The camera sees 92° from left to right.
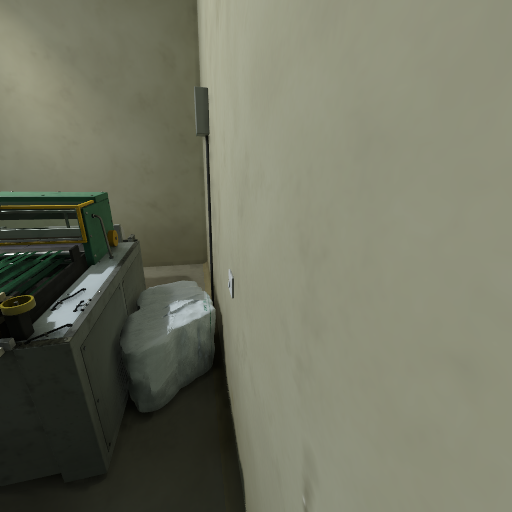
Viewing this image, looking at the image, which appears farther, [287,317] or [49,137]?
[49,137]

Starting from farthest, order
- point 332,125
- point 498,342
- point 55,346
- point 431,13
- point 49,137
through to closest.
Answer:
1. point 49,137
2. point 55,346
3. point 332,125
4. point 431,13
5. point 498,342

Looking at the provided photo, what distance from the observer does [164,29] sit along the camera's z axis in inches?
96.85

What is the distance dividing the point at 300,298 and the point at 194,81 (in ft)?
10.32

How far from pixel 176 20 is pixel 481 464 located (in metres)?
3.52

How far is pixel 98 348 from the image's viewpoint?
1028mm

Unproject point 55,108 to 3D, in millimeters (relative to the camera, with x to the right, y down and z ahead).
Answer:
(-2027, -1491, 2473)

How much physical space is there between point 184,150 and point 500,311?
10.452ft

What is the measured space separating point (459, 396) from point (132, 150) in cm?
327.3

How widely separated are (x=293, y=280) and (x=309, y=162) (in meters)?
0.15

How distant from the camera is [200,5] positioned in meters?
1.95

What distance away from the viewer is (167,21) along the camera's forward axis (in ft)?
8.02

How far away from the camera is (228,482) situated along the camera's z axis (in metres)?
1.07

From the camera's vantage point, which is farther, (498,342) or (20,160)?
(20,160)

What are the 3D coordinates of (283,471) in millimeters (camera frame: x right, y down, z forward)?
(48, 373, 424)

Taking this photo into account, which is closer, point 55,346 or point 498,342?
point 498,342

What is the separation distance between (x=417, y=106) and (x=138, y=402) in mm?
1602

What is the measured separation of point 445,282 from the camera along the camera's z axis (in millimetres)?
126

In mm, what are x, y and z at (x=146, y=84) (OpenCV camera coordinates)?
(-1154, -1807, 2578)

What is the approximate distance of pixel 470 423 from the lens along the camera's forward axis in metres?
0.12

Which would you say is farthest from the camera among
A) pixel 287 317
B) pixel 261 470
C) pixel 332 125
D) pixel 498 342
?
pixel 261 470

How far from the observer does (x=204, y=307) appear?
1.52 m

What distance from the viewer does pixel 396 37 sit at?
0.15 metres
